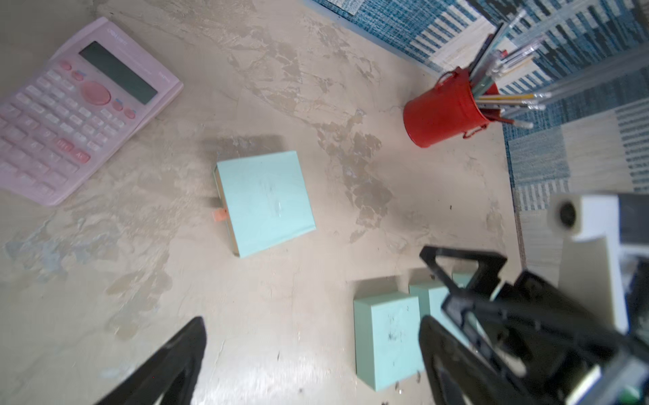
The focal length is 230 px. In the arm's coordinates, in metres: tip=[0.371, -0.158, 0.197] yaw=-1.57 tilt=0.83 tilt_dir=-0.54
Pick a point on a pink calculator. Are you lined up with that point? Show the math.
Pink calculator: pixel (77, 112)
Where the gripper would land if it went straight down: (234, 278)
Offset right in the image ~ -0.138 m
Offset up in the image ~ 0.132 m
Image right, in the arm's axes = (cos(yaw), sin(yaw)) = (cos(-1.57), sin(-1.57)) = (0.001, -1.000)
Image up, in the arm's axes = (-sin(yaw), cos(yaw)) = (1.000, 0.001)
Move = offset right * image right + offset up * image up = -0.138 * (0.001, -1.000) + 0.132 * (1.000, 0.001) = (0.132, 0.138) m
New position = tip + move = (0.371, -0.158) + (0.132, 0.138) = (0.503, -0.020) m
Distance to move = sqrt(0.132**2 + 0.138**2) = 0.191 m
Lined up (within 0.02 m)? 0.191 >= 0.02, so no
